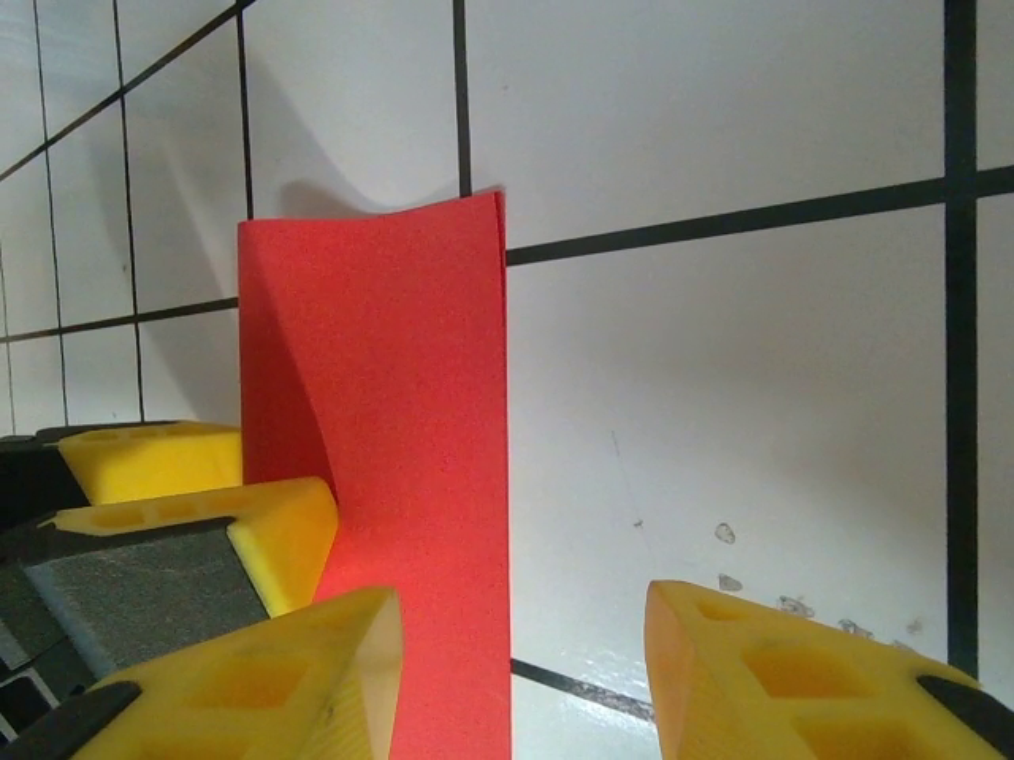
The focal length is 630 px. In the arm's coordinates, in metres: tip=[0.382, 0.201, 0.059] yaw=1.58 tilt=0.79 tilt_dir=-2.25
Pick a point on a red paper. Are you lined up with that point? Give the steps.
Red paper: pixel (374, 333)
Where the gripper would land, going straight down: (656, 551)
Gap right in the image: about -0.081 m
Gap up in the image: about 0.051 m
Image right, in the arm's axes = (cos(yaw), sin(yaw)) = (cos(1.58), sin(1.58)) = (-0.009, 1.000)
Image up, in the arm's axes = (-sin(yaw), cos(yaw)) = (-1.000, -0.009)
Move = gap right * image right + gap up * image up = -0.081 * (-0.009, 1.000) + 0.051 * (-1.000, -0.009) = (-0.050, -0.081) m
Goal = tip + move = (0.382, 0.201) + (-0.050, -0.081) = (0.332, 0.120) m
Length of the move = sqrt((-0.050)^2 + (-0.081)^2) = 0.095 m
Lined up (within 0.02 m)? 0.095 >= 0.02, so no
